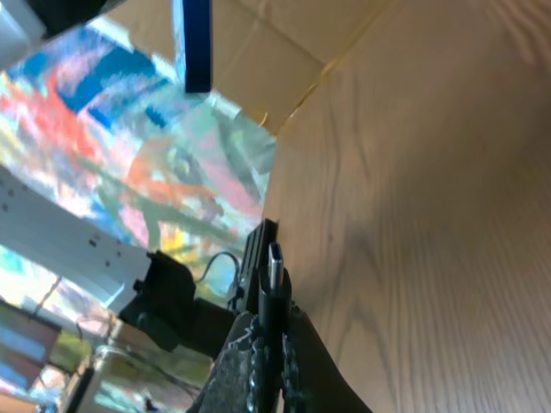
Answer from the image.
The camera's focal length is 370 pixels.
1. Quick one: depth of the spot at (330, 275), in metres?
0.41 m
2. From this vantage point, how far off is the spot at (51, 195), in metres?
1.20 m
3. need distance the spot at (202, 200) to the spot at (330, 275)
Report lengths in metres.
0.79 m
4. Please report how much more distance separates the camera from the spot at (5, 299) than from the spot at (202, 200). Report lengths in metres.
0.36 m
5. 0.8 m: is the spot at (2, 349) farther than that from the camera?
yes
